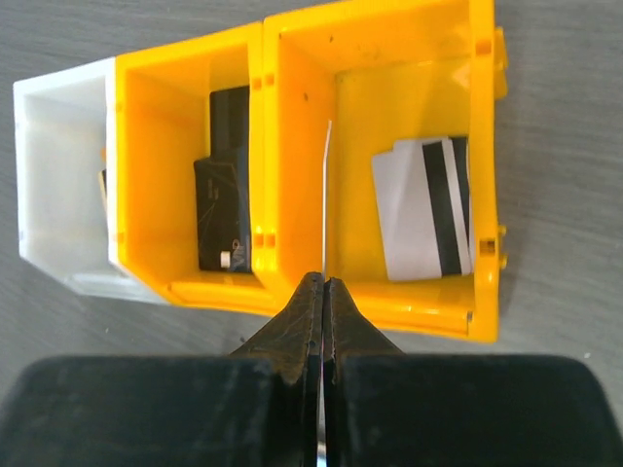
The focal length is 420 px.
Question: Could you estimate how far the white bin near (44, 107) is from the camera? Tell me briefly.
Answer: I'd estimate 13.8 inches.

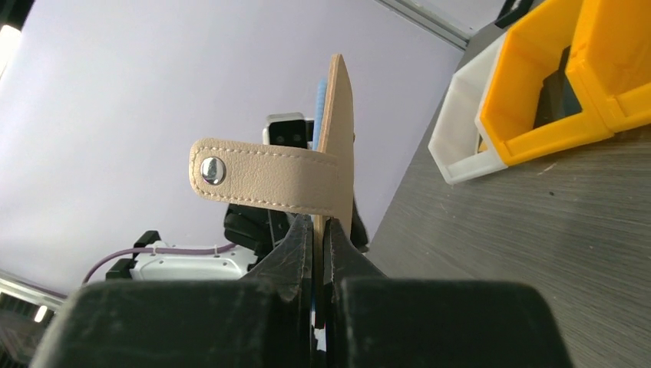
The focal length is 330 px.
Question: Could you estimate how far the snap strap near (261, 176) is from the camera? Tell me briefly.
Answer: I'd estimate 4.1 inches.

